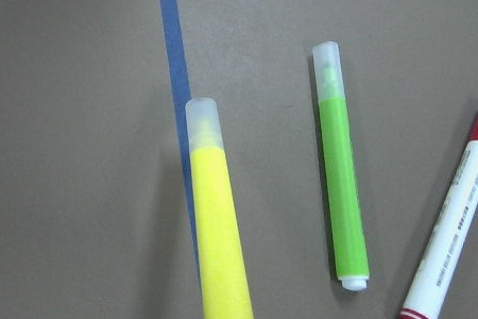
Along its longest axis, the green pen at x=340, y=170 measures 14 centimetres.
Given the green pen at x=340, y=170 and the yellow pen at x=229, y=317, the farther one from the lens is the green pen.
